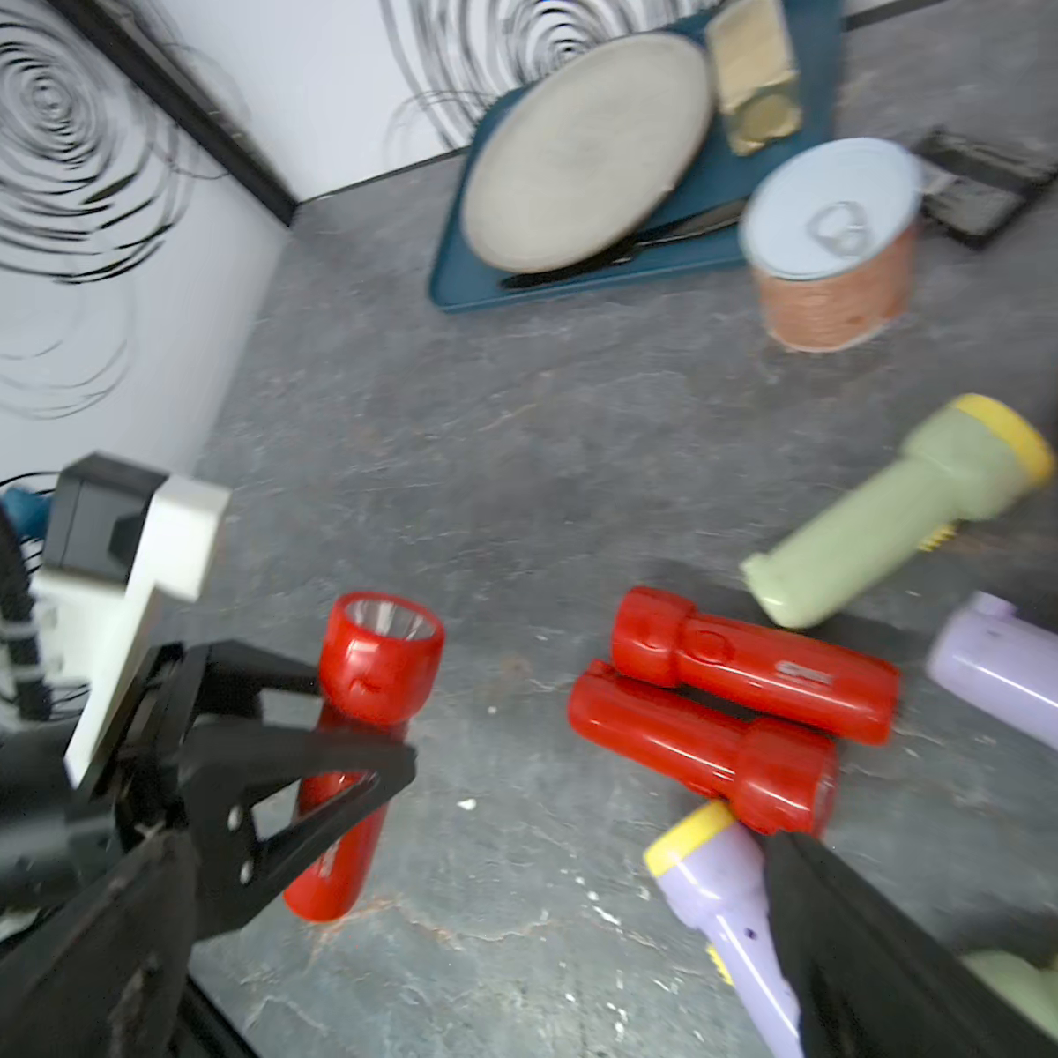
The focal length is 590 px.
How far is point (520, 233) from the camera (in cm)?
47.1
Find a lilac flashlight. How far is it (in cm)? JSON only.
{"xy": [704, 857], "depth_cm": 24.9}
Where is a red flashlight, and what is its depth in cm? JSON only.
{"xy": [774, 670], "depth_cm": 26.1}
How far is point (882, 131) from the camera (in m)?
0.355
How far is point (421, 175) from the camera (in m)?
0.618
